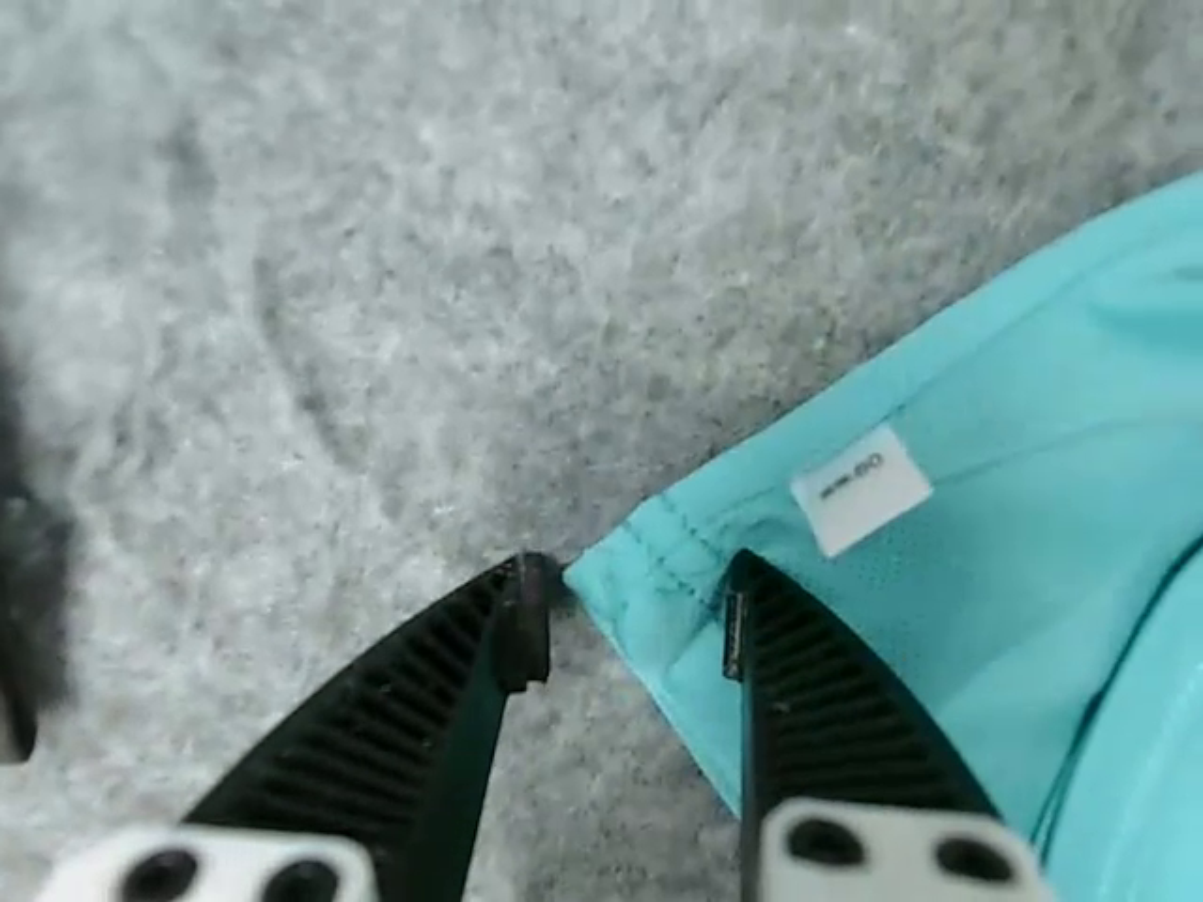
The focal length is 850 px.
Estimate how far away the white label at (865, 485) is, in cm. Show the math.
Actual size ≈ 1.6 cm
Endpoints: (810, 520), (911, 458)
Size in the image = √((911 - 810)² + (520 - 458)²) = 119 px
Depth = focal length × actual size / size in the image = 850 × 1.6 / 119 = 11.4 cm
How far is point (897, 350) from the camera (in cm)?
12.0
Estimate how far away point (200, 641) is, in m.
0.13
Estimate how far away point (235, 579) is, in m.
0.13
